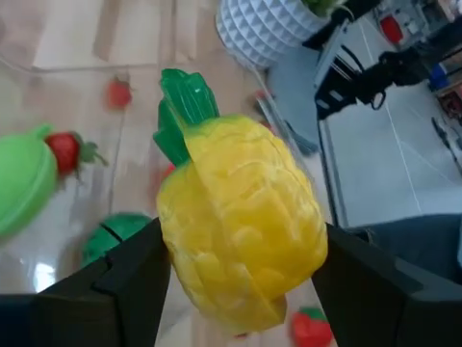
1. What's the depth of the yellow toy pineapple located at [242, 224] in this frame? [meters] Return JSON.
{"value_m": 0.074}
2. Vertically, in the gripper's view, how far is the yellow toy pineapple located at [242, 224] from the jaws' center line? [meters] Return JSON. Count down as positive.
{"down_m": -0.020}
